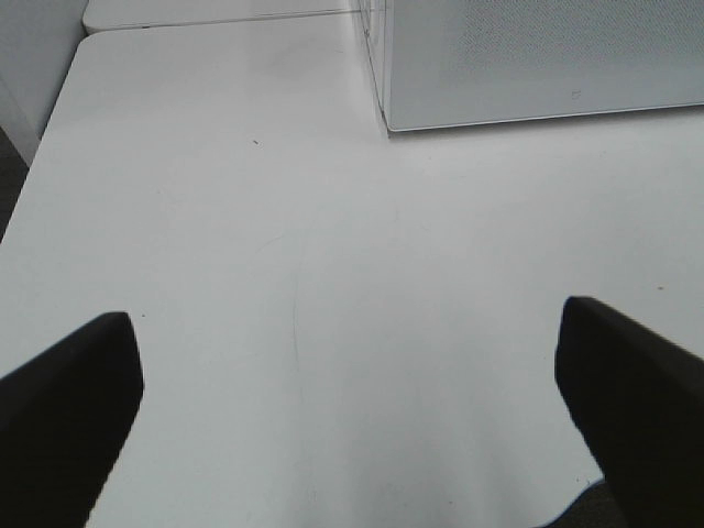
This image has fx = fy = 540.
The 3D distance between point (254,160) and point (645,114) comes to 38.2 cm.
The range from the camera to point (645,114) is 53.5 cm.
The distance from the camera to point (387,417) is 35.1 cm.
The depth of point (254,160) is 51.9 cm.
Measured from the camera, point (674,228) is 44.4 cm away.
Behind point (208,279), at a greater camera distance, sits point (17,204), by 6.7 cm.
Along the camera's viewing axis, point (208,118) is 56.4 cm out.
